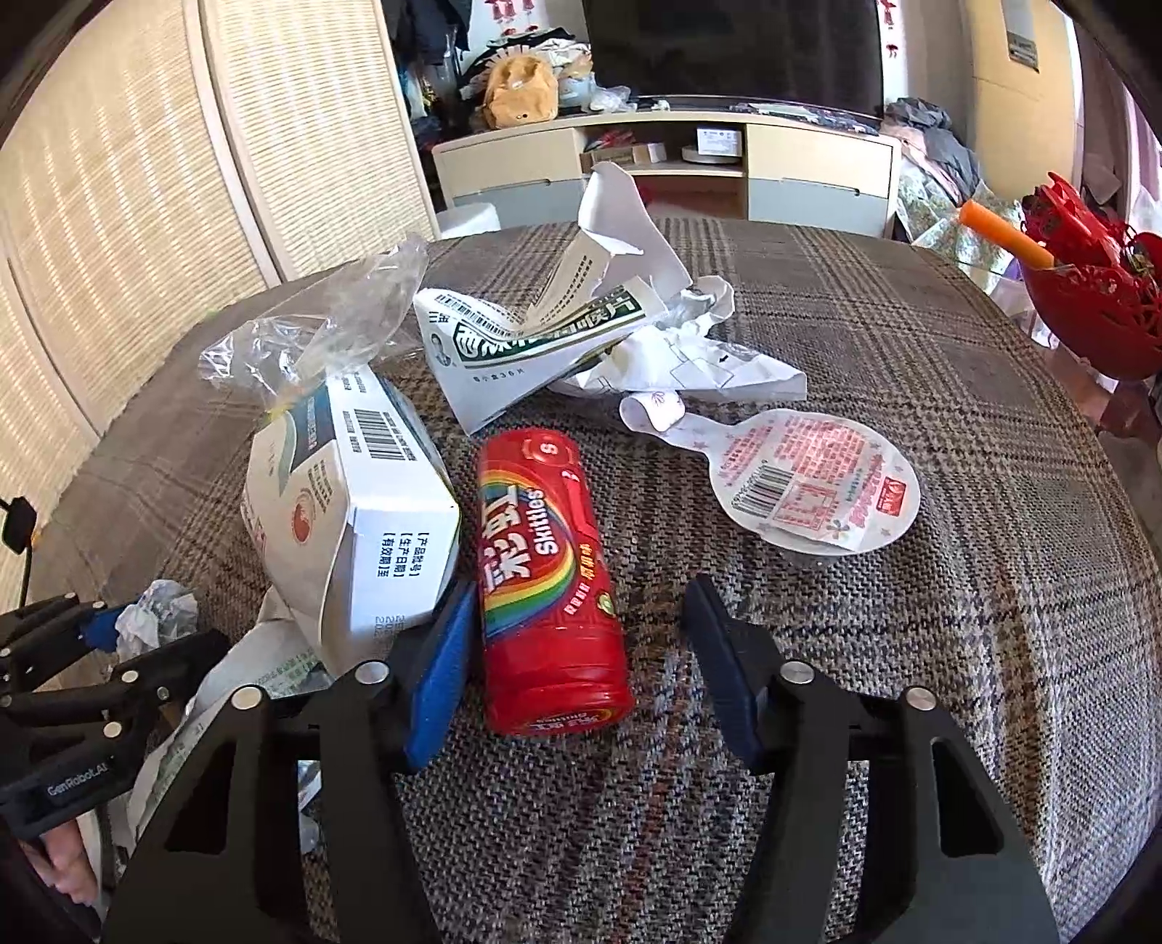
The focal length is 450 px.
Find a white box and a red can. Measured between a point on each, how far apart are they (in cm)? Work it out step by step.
White box: at (348, 506), depth ≈ 7.6 cm
Red can: at (554, 650), depth ≈ 9.3 cm
Offset in the image plane ≈ 5.0 cm
Depth offset = 9.3 - 7.6 = 1.7 cm
Total distance = √(offset in the image plane² + depth offset²) = √(5.0² + 1.7²) = 5.3 cm
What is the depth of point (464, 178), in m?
1.194
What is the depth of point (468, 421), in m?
0.177
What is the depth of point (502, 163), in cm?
114.2
